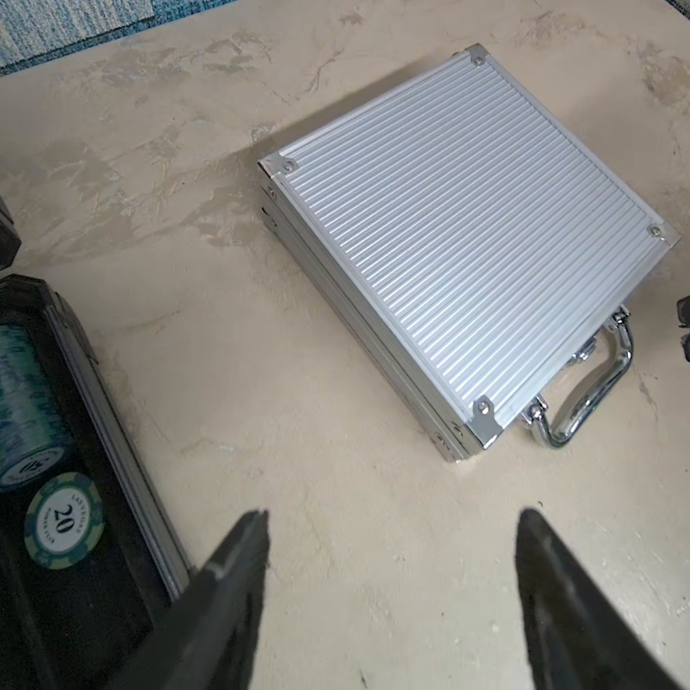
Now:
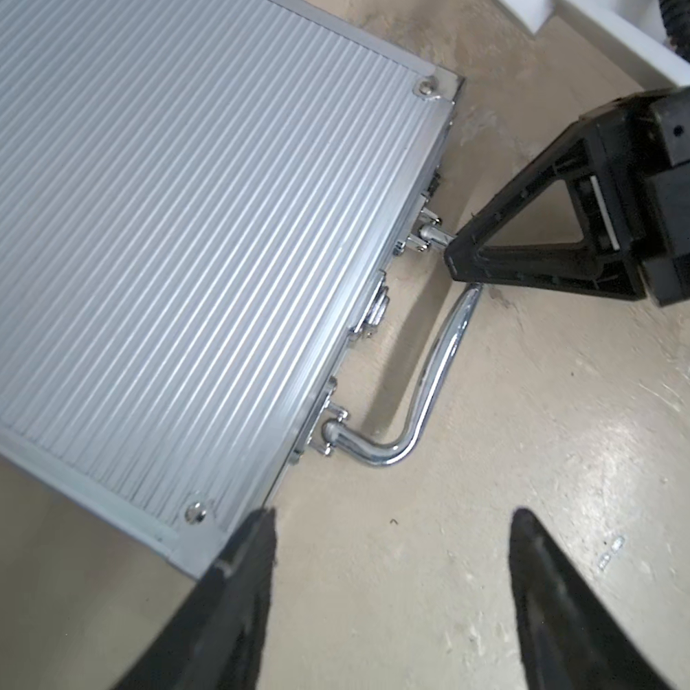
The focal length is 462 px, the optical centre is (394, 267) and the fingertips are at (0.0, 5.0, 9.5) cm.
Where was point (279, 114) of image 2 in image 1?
[563, 209]
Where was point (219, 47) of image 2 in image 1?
[536, 156]
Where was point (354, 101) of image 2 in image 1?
[609, 220]
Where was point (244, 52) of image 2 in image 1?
[549, 164]
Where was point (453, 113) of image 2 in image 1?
[666, 254]
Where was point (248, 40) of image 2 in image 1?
[553, 158]
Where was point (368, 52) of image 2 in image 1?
[623, 194]
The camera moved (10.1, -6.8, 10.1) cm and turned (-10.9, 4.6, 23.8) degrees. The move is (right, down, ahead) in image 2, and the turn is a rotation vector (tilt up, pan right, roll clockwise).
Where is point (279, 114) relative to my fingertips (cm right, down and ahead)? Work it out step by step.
Match in image 1: (563, 209)
Lens distortion: small
With the camera's turn undone = (563, 209) rotated by (10.9, -4.6, -23.8) degrees = (474, 62)
Shift in x = 474 - 279 = 195 px
Pixels from centre = 474 - 394 = 80 px
Depth = (focal length * move right - pixels from centre * move ahead) / shift = (462 * 10.1 - 80 * 10.1) / 195 = (4666.2 - 808) / 195 = 3858.2 / 195 = 19.8 cm
Right of the camera: about -4.9 cm
Down from the camera: about -6.2 cm
From the fingertips = (right, down, depth) - fingertips = (-4.9, -6.2, 19.8) - (0.0, 5.0, 9.5) = (-4.9, -11.2, 10.3) cm
Is that point where the fingertips would close? no
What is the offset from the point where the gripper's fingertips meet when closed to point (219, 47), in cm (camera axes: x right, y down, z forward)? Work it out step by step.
Match in image 1: (536, 156)
Lens distortion: small
With the camera's turn undone = (536, 156) rotated by (10.9, -4.6, -23.8) degrees = (428, 18)
Shift in x = 428 - 219 = 209 px
Pixels from centre = 428 - 394 = 34 px
Depth = (focal length * move right - pixels from centre * move ahead) / shift = (462 * 10.1 - 34 * 10.1) / 209 = (4666.2 - 343.4) / 209 = 4322.8 / 209 = 20.7 cm
Right of the camera: about -7.8 cm
Down from the camera: about -9.2 cm
From the fingertips = (right, down, depth) - fingertips = (-7.8, -9.2, 20.7) - (0.0, 5.0, 9.5) = (-7.8, -14.2, 11.2) cm
Is that point where the fingertips would close? no
